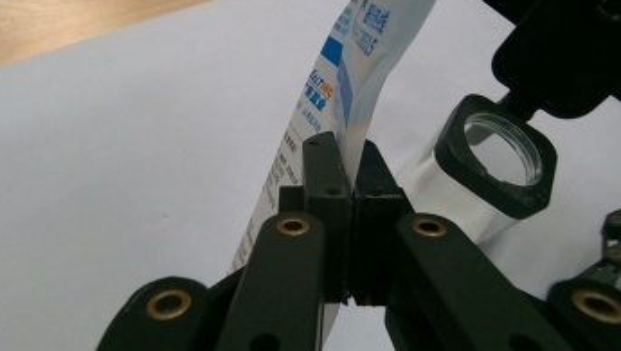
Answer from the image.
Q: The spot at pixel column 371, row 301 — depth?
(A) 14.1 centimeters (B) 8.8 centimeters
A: B
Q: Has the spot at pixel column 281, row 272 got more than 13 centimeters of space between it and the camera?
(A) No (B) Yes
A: A
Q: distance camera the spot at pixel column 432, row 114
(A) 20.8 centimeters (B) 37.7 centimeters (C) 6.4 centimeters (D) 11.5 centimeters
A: B
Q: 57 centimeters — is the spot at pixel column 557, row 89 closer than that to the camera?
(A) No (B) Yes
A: B
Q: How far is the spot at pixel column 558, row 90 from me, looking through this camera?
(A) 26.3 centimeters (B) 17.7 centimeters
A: A
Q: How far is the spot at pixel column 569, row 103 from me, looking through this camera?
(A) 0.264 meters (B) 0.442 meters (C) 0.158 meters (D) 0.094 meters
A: A
